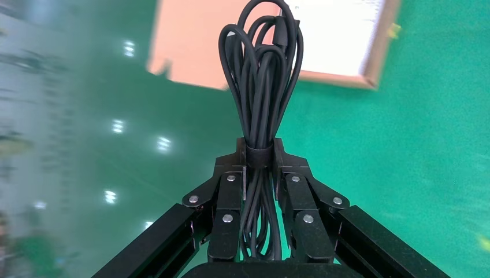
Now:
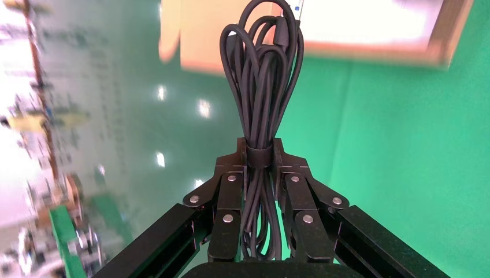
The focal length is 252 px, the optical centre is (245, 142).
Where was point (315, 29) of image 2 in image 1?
hidden
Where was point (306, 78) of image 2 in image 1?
hidden
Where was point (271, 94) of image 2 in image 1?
on the gripper
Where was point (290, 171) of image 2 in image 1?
on the gripper
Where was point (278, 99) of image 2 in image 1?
on the gripper
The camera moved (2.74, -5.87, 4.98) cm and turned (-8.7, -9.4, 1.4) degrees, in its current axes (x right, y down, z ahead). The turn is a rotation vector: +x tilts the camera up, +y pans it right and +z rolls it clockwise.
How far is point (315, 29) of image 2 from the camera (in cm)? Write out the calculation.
In image 1: hidden, so can't triangulate
Depth by eye: about 30.9 cm
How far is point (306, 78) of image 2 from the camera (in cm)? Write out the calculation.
In image 1: hidden, so can't triangulate
Depth by eye: about 32.7 cm
